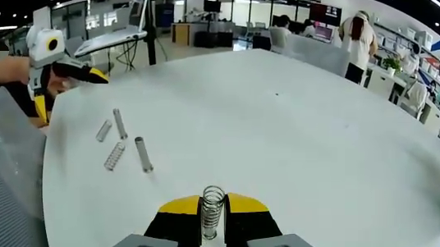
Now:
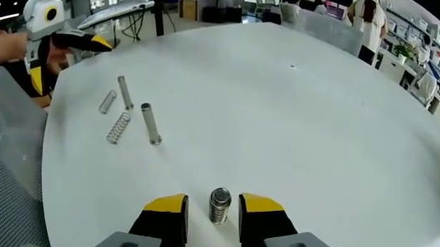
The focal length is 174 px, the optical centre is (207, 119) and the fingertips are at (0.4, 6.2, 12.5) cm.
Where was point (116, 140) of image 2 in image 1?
[112, 167]
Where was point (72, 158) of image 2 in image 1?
[72, 181]
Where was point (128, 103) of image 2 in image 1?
[122, 133]
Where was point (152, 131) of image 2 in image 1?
[144, 161]
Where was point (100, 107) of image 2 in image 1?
[97, 135]
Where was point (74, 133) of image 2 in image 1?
[73, 158]
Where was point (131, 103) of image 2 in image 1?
[125, 133]
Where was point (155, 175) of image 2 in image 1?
[147, 199]
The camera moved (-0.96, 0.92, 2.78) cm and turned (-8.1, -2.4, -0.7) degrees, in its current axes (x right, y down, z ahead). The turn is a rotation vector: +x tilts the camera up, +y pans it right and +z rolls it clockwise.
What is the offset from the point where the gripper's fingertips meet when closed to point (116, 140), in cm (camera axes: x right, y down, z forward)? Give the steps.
Match in image 1: (112, 167)
Lens distortion: too large to triangulate
Depth by eye ≈ 22.0 cm
Right of the camera ≈ -12.8 cm
Down from the camera ≈ 3.0 cm
Offset = (right, down, depth) - fingertips = (-12.8, 3.0, 22.0) - (0.4, 6.2, 12.5) = (-13.2, -3.2, 9.5) cm
Between the fingers? no
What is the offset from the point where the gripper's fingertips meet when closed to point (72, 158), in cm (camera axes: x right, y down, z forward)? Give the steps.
Match in image 1: (72, 181)
Lens distortion: too large to triangulate
Depth by eye ≈ 19.1 cm
Right of the camera ≈ -19.4 cm
Down from the camera ≈ 5.7 cm
Offset = (right, down, depth) - fingertips = (-19.4, 5.7, 19.1) - (0.4, 6.2, 12.5) = (-19.8, -0.5, 6.6) cm
Between the fingers? no
